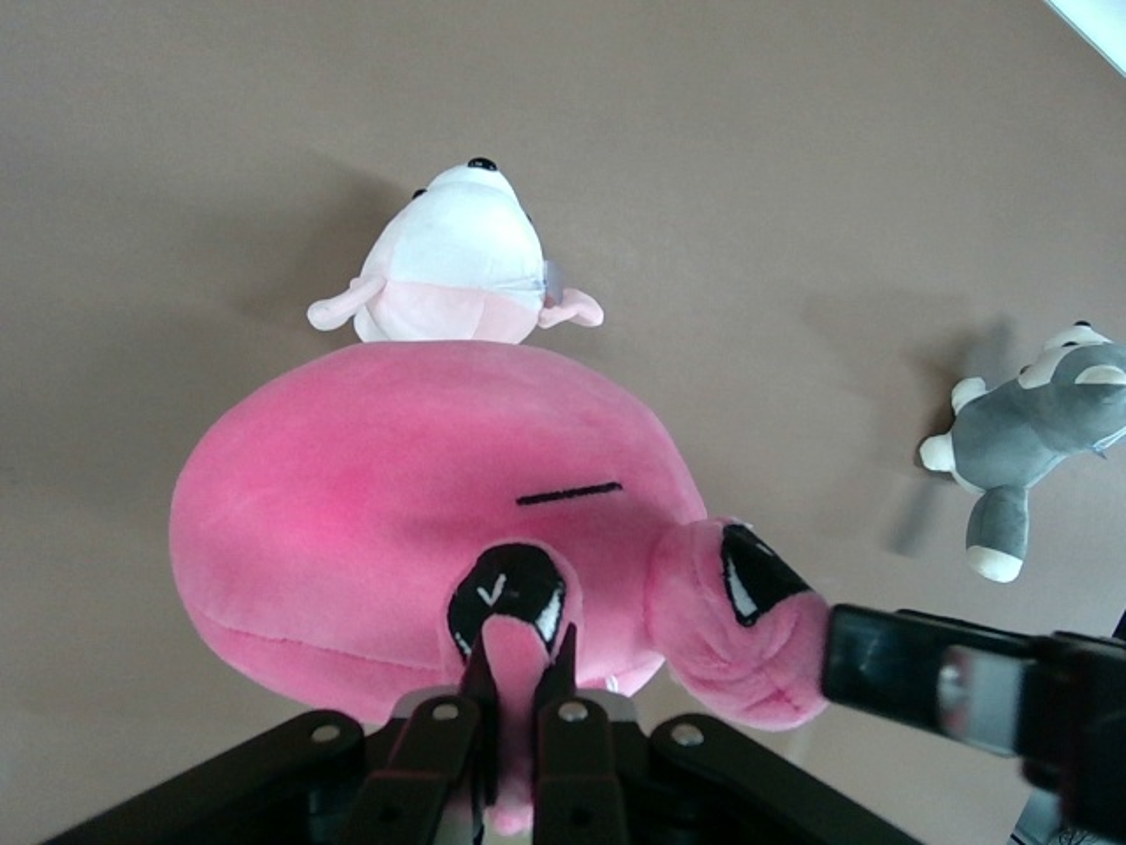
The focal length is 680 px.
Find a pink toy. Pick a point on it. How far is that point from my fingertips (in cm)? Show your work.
Where the fingertips would meet: pixel (525, 688), depth: about 16.4 cm
Pink toy: pixel (405, 502), depth: about 18.5 cm
Ahead = object depth - fingertip depth = 18.5 - 16.4 = 2.1 cm
Right of the fingertips: about -3.4 cm
Down from the fingertips: about -4.3 cm
Total distance = sqrt(ahead^2 + right^2 + down^2) = sqrt(2.1^2 + (-3.4)^2 + (-4.3)^2) = 5.9 cm
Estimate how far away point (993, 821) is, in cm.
100.6
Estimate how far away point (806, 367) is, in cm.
66.0
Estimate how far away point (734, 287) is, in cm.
60.8
